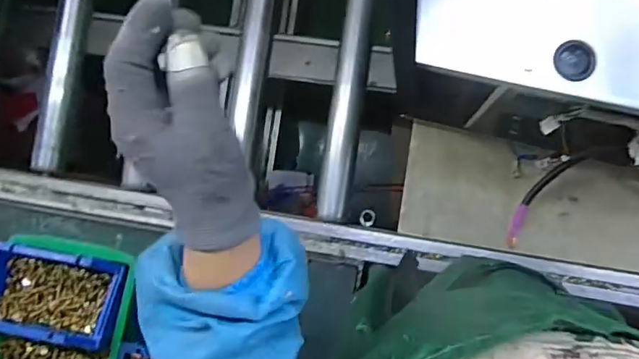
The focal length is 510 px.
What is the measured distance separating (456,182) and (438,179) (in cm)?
2.5

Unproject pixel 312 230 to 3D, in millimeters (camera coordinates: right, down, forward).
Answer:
(-7, 69, 702)

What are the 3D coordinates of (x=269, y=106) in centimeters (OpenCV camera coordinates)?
(-12.9, -19.6, 137.7)

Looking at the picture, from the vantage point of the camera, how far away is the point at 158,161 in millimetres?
288

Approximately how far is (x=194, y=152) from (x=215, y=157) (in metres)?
0.013

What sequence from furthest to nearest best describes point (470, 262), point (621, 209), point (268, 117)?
point (268, 117) > point (621, 209) > point (470, 262)

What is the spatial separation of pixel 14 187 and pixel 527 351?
2.570 ft

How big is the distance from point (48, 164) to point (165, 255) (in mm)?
571

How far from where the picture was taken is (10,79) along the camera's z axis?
115.8cm

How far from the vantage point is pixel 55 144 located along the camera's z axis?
827mm

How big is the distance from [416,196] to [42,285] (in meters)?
0.494

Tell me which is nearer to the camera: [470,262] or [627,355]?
[627,355]

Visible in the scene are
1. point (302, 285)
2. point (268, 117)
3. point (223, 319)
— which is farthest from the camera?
point (268, 117)

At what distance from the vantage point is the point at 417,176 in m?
0.686

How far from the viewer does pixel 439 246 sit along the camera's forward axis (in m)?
0.686

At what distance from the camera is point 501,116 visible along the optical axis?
2.105ft

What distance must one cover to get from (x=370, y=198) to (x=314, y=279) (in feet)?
1.403

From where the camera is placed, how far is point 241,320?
327 mm

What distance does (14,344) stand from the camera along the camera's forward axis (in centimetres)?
69.5

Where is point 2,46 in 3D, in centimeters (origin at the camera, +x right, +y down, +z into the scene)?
(-63.0, -26.7, 106.0)

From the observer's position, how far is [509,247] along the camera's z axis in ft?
2.151

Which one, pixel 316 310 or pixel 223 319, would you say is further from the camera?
pixel 316 310

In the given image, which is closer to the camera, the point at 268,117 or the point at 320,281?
the point at 320,281
